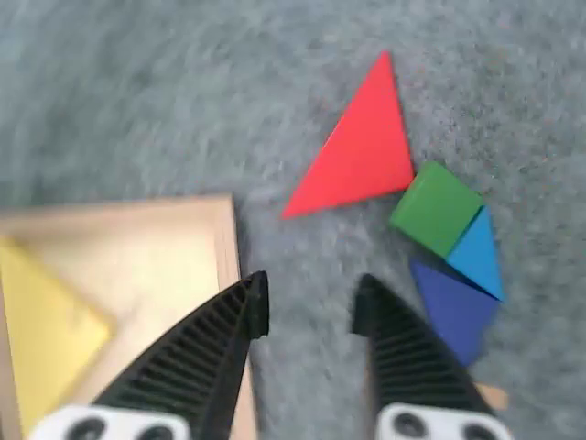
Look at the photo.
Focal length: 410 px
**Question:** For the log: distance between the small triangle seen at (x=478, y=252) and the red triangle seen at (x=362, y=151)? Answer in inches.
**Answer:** 3.0 in

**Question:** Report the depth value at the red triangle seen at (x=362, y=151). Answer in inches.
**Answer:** 8.1 in

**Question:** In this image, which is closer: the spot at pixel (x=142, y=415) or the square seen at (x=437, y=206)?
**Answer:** the spot at pixel (x=142, y=415)

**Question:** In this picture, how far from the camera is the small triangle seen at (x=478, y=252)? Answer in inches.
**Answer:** 8.1 in

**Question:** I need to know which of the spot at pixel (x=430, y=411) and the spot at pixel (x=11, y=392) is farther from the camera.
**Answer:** the spot at pixel (x=11, y=392)

